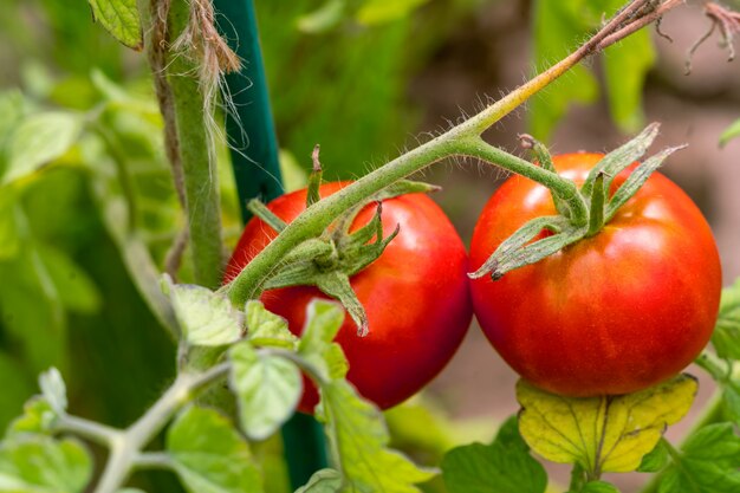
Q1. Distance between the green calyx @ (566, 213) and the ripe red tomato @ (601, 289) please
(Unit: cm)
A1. About 2.4 centimetres apart.

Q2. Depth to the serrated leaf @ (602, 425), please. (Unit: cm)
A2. 46.1 centimetres from the camera.

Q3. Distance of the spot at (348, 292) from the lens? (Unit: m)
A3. It's roughly 0.434 metres from the lens.

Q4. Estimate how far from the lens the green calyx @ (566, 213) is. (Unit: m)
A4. 0.436 metres, roughly.

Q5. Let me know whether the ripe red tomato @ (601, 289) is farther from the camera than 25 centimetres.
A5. yes

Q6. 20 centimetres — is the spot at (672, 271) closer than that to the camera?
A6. no

